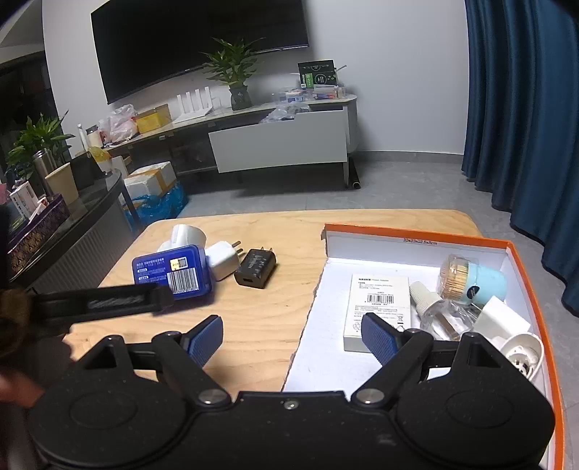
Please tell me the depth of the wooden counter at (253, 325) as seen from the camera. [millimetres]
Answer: 265 mm
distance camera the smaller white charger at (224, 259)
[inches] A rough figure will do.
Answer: 12 in
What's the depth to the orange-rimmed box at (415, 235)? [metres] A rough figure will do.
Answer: 0.27 m
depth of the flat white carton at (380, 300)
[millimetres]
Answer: 232 mm
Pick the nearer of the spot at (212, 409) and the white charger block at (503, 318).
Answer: the spot at (212, 409)
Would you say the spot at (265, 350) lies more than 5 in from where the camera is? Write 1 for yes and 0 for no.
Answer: 1
